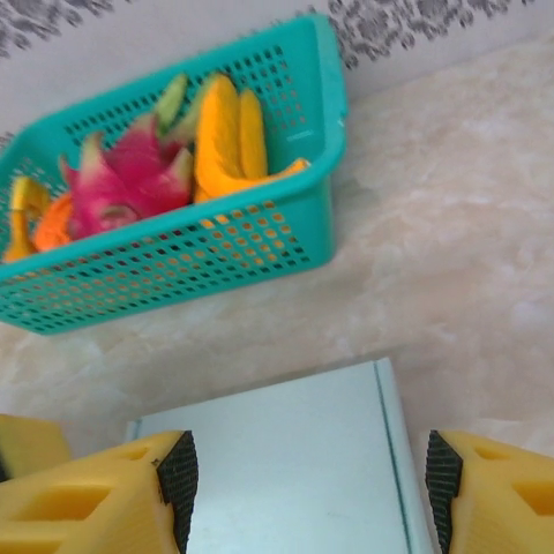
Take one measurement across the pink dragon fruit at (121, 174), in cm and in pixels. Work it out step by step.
Physical size ≈ 9.8 cm
Edges: (71, 191), (188, 152)
Size in pixels = √((188 − 71)² + (191 − 152)²) = 123 px
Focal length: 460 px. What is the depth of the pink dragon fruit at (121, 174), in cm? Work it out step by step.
Depth = focal length × physical size / size in pixels = 460 × 9.8 / 123 = 36.7 cm
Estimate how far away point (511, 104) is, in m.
0.40
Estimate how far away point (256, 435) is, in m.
0.23
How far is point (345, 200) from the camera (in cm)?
39.4
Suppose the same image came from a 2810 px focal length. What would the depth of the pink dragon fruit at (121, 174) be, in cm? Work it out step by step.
Depth = focal length × physical size / size in pixels = 2810 × 9.8 / 123 = 223.9 cm
